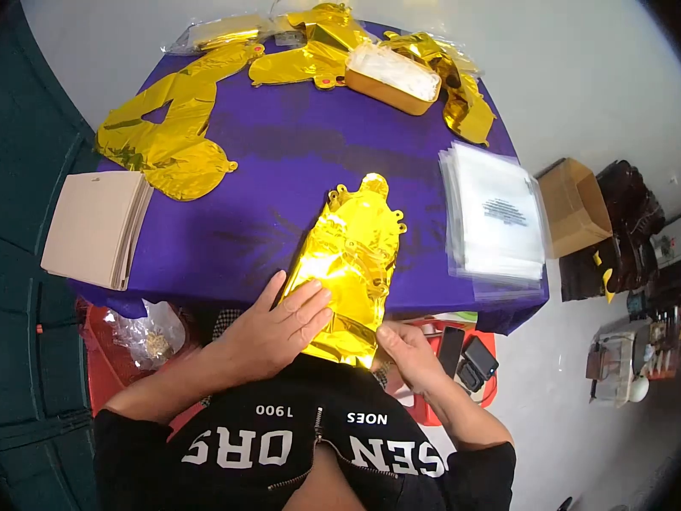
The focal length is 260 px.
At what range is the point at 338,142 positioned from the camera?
40.4 centimetres

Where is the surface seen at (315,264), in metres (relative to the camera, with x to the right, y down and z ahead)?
(-0.032, 0.012, 0.330)

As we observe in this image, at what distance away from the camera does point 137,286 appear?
1.094ft

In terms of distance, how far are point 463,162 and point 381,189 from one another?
17.3 cm

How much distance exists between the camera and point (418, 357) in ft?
0.958

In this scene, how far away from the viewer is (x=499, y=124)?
514mm

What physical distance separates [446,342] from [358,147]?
1.955ft

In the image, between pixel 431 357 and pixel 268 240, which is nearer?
pixel 431 357

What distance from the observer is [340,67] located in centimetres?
45.0

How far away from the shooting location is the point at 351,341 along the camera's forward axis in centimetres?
31.5

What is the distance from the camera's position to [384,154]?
0.417 m

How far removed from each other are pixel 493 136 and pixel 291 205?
1.604ft

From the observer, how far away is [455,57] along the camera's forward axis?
20.34 inches

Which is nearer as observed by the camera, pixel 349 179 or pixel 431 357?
pixel 431 357

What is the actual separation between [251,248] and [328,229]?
0.105m

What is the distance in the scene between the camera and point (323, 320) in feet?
0.994

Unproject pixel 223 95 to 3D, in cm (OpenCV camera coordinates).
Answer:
(-22.1, -30.9, 39.7)

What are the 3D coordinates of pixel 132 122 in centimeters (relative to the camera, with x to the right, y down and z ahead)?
(-41.2, -26.9, 34.8)

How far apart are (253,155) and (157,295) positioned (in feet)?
0.905

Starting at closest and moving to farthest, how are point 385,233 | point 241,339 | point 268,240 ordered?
1. point 241,339
2. point 268,240
3. point 385,233

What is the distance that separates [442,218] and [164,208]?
43.5 cm

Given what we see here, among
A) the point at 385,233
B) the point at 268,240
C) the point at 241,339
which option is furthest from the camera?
the point at 385,233

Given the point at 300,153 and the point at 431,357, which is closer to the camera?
the point at 431,357
